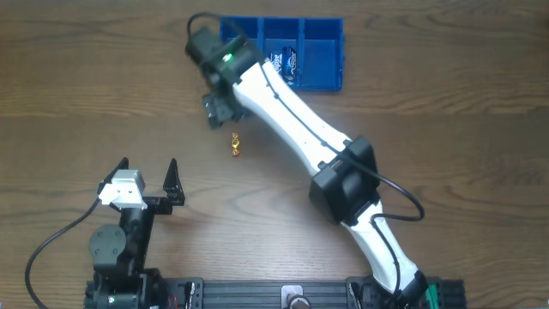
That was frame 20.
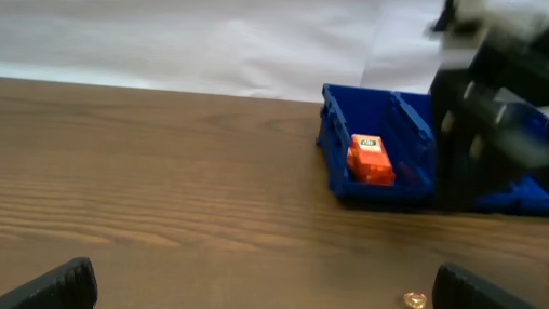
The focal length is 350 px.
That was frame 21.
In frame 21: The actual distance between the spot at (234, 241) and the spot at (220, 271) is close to 3.7 cm.
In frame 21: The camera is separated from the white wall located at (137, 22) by 54.7 cm.
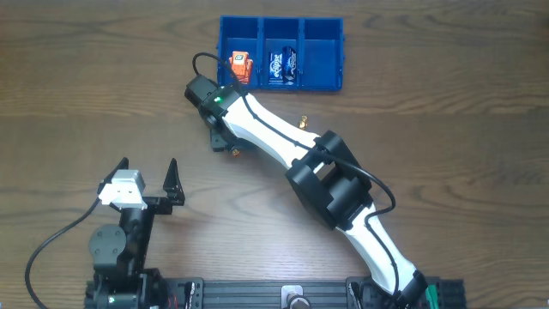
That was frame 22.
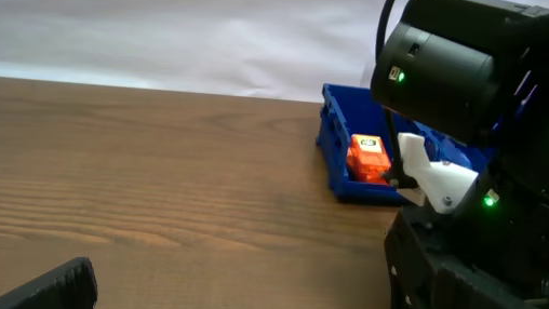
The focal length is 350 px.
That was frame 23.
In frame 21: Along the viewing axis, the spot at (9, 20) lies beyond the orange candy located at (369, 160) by 13.4 cm.
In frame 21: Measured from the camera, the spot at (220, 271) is 30.1 cm away.
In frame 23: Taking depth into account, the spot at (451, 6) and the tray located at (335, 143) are 27.0 cm apart.
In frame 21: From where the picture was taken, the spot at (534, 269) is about 35.1 cm away.
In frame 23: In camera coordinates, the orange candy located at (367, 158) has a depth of 40.0 cm.
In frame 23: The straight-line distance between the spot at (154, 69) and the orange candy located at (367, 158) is 39.1 cm.
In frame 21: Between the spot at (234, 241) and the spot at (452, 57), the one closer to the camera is the spot at (234, 241).
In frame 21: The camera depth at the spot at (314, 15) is 54.8 cm.
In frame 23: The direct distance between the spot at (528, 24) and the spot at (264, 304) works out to 24.6 cm.
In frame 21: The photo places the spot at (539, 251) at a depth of 37.3 cm.
